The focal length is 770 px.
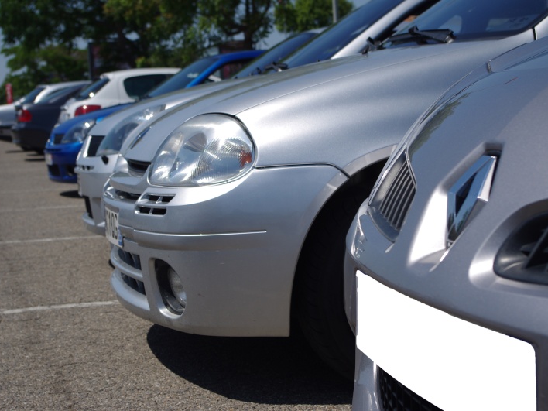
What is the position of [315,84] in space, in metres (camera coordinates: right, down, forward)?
(0.14, -0.42, 2.69)

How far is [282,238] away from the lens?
2.48m

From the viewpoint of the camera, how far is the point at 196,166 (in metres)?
2.60

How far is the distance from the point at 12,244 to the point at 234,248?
414 centimetres

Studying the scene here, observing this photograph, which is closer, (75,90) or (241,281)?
(241,281)

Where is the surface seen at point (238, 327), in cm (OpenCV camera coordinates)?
(-12, 41, 258)

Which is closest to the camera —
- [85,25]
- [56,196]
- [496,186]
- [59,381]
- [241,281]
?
[496,186]

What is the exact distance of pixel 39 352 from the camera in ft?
11.0

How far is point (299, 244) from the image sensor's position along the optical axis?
249 cm

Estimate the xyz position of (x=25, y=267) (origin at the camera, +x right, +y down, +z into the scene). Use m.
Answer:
(-1.67, 0.42, 5.19)

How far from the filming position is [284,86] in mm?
2758

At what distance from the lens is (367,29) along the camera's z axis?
14.7 feet

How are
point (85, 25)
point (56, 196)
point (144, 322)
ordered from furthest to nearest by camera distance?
1. point (85, 25)
2. point (56, 196)
3. point (144, 322)

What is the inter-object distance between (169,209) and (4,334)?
1570mm

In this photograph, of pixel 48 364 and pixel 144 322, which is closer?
pixel 48 364

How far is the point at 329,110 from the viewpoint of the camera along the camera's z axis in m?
2.57

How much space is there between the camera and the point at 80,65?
192ft

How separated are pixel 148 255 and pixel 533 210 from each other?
5.52ft

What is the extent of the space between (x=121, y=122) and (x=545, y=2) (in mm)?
2892

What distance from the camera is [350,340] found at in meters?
2.61

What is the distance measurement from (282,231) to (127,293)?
2.64ft

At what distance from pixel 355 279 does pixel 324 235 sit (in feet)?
2.72

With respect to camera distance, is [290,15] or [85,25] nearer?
[290,15]
